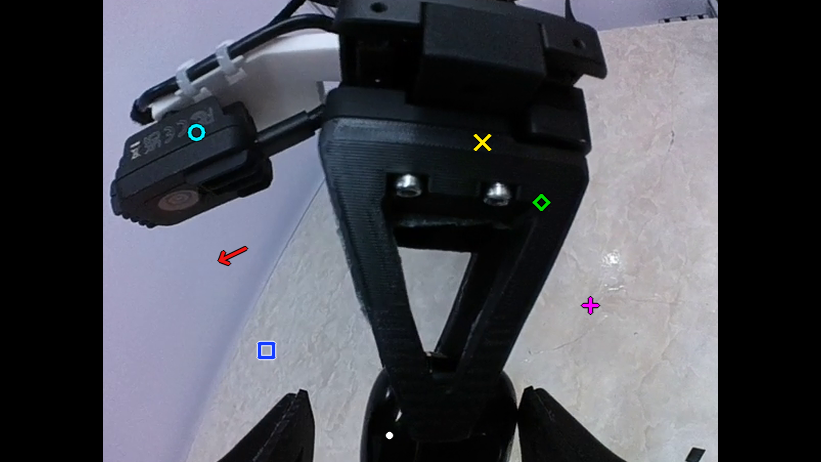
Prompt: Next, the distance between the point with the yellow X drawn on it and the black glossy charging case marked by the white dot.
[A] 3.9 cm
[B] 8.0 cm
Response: B

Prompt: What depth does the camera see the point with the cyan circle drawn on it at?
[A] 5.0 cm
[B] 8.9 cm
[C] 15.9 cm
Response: B

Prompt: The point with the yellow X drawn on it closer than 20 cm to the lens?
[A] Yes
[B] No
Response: A

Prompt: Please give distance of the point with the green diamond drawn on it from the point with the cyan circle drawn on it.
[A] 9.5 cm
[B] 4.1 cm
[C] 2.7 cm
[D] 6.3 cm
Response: A

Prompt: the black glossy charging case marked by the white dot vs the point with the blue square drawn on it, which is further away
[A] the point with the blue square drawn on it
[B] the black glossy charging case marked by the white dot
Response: A

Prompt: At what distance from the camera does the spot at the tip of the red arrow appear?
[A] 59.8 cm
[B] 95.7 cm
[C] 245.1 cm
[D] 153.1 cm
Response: A

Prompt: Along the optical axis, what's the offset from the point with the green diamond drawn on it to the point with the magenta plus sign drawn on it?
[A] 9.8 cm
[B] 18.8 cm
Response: B

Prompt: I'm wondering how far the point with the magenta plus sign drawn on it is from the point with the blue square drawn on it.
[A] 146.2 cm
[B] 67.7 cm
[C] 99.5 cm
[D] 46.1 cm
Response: D

